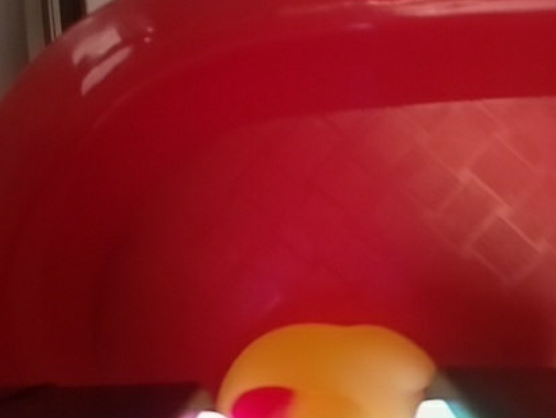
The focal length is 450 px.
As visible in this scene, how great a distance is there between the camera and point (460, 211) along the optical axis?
72mm

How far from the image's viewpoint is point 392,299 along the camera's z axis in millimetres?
74

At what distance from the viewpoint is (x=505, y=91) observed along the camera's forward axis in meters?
0.069

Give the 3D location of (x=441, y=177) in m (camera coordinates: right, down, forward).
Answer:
(0.027, -0.005, 0.072)

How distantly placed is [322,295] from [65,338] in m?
0.045

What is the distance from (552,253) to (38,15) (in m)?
0.091

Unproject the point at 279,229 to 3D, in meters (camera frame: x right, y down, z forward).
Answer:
(0.000, 0.003, 0.074)

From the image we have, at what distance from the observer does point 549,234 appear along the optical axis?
2.79 inches

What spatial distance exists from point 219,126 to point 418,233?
0.037 meters

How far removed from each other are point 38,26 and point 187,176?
32mm

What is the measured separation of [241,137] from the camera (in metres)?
0.074

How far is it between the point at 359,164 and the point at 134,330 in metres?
0.048

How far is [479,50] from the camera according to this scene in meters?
0.063

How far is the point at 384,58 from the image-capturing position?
64 mm

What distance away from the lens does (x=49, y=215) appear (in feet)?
0.226

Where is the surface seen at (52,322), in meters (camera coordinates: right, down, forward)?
(-0.038, 0.019, 0.074)

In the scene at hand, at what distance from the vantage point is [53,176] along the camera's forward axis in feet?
0.218

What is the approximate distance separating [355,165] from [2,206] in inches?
2.11
